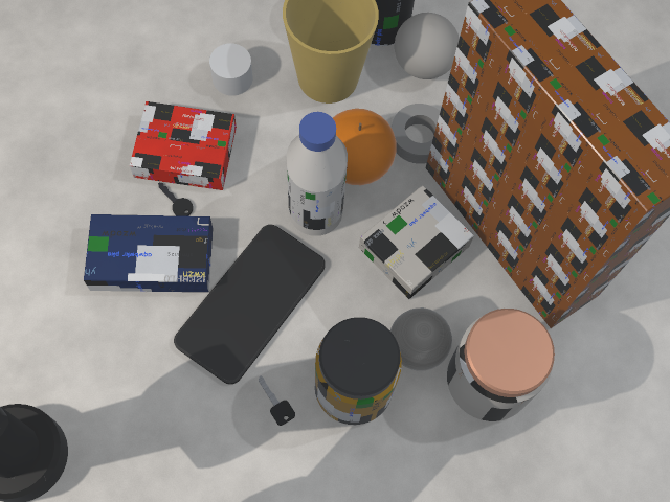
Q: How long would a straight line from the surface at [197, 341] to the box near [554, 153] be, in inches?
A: 14
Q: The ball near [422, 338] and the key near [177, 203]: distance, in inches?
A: 11
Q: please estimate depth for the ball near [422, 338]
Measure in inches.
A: 32
